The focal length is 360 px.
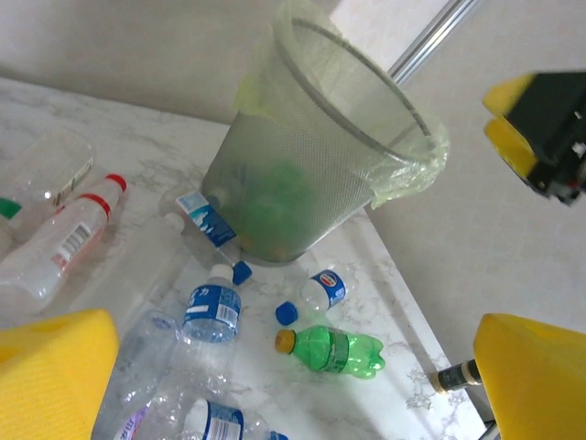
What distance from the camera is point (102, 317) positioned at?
0.088 metres

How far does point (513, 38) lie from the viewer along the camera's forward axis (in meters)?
0.682

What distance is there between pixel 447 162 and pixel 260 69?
0.529 m

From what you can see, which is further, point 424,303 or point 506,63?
point 424,303

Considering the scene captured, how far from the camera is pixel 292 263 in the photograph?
0.614m

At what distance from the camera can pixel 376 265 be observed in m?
0.757

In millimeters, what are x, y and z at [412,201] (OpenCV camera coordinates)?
(283, -40, 841)

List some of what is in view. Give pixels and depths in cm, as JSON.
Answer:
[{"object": "liner", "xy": [413, 170], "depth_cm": 41.0}]

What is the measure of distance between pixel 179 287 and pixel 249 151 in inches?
7.83

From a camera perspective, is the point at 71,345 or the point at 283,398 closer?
the point at 71,345

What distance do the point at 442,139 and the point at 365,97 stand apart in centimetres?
16.0

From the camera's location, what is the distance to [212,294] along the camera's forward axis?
1.376ft

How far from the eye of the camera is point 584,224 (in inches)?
23.60

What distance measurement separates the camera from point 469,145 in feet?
2.433

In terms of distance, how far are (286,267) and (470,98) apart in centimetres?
52.4

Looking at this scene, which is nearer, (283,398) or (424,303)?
(283,398)

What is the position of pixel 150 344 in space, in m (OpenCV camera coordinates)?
(-0.154, 0.137, 0.389)

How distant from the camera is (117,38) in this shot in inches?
21.23
